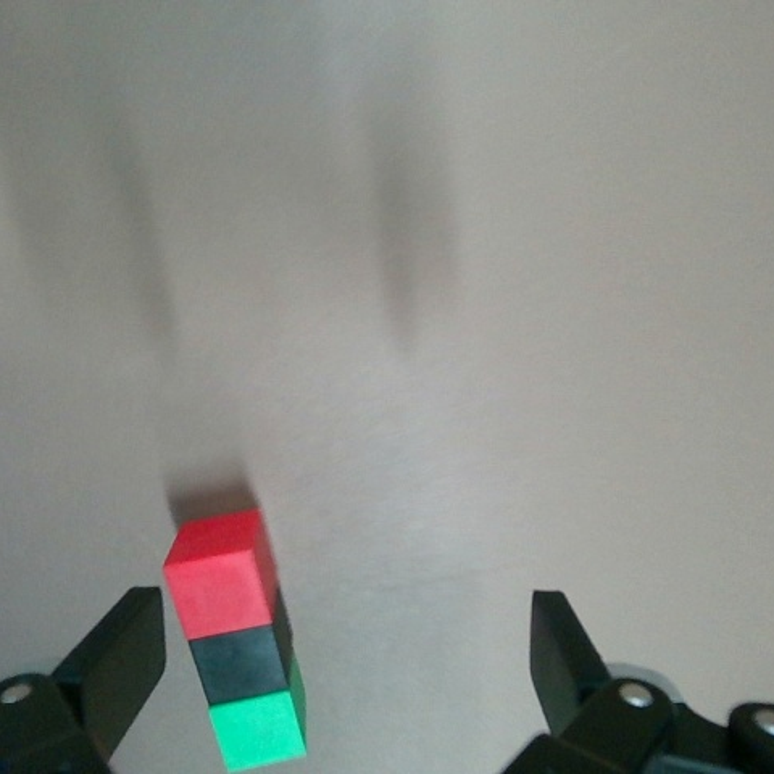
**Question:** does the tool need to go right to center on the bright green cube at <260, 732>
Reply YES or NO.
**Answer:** NO.

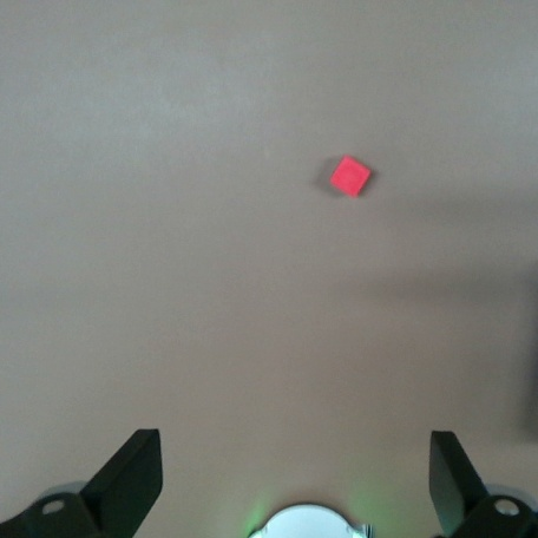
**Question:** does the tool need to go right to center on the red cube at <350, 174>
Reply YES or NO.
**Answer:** YES.

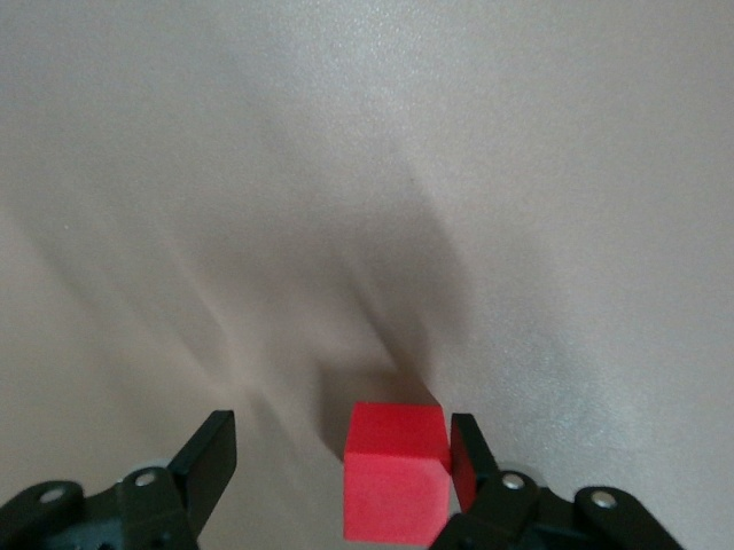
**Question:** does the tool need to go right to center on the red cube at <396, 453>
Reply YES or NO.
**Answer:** YES.

